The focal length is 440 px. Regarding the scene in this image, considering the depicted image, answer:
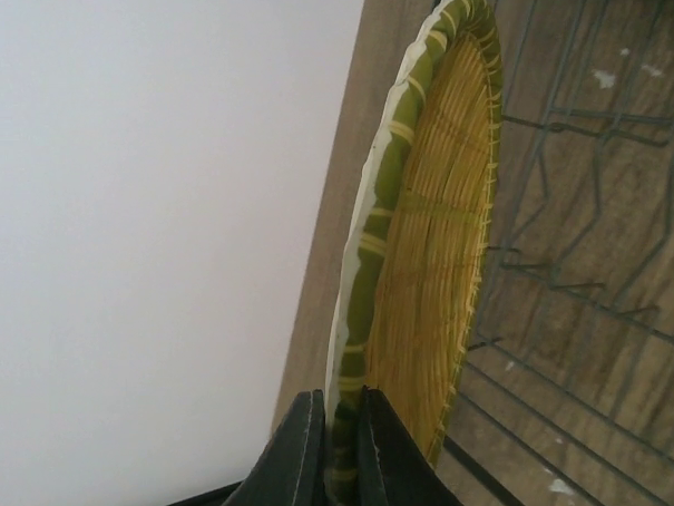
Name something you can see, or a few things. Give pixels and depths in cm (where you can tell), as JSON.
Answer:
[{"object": "plate", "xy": [435, 243], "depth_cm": 17.4}, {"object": "rack wires", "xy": [579, 210]}]

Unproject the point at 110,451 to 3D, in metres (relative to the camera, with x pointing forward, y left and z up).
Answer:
(0.538, 0.283, -0.248)

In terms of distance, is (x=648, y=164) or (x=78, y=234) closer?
(x=648, y=164)

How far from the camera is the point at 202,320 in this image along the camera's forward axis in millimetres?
530

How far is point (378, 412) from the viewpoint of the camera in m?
0.079

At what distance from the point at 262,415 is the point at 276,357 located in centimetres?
10.6

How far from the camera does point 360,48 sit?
0.478 meters

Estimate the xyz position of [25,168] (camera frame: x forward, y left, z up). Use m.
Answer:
(0.370, 0.266, 0.072)

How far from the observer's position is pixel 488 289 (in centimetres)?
34.7

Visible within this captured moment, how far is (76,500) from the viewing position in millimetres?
541

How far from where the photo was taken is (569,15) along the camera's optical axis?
290 mm

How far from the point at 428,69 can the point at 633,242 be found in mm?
239

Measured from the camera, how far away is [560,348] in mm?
300

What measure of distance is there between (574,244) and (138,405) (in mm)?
507

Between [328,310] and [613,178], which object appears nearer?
[613,178]

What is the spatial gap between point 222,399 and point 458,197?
1.703 feet

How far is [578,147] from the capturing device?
0.288 metres

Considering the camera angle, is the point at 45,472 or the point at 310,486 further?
the point at 45,472
